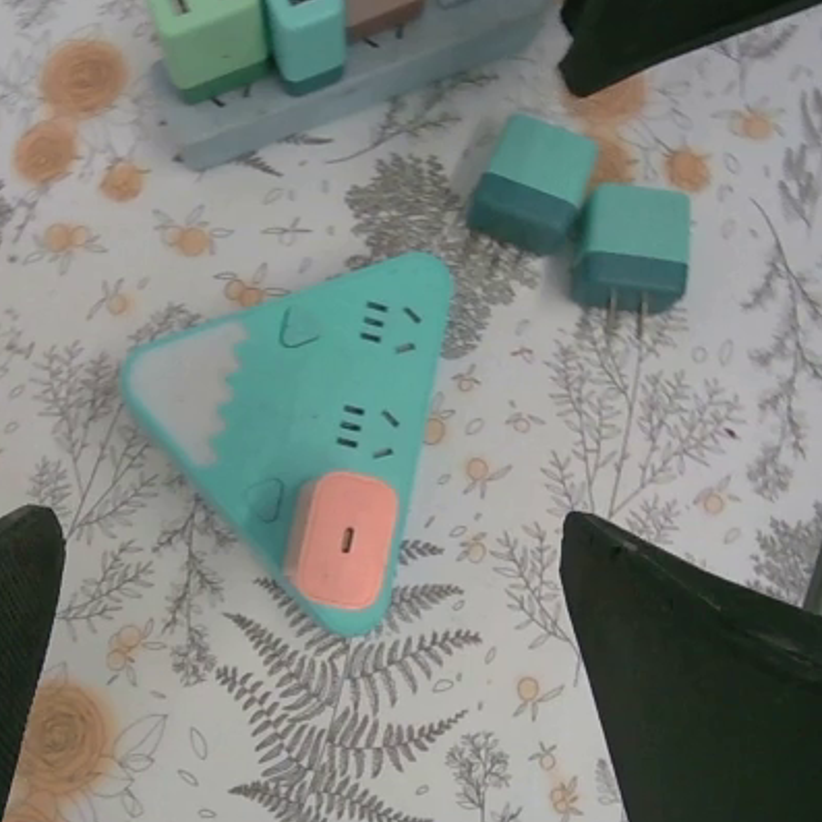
When handing tools across in bottom-to-top image order, which of the pink plug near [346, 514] or the teal triangular socket passes over first?
the pink plug
After turning the picture upside down, would the teal triangular socket end up nearer the top edge than the pink plug?
no
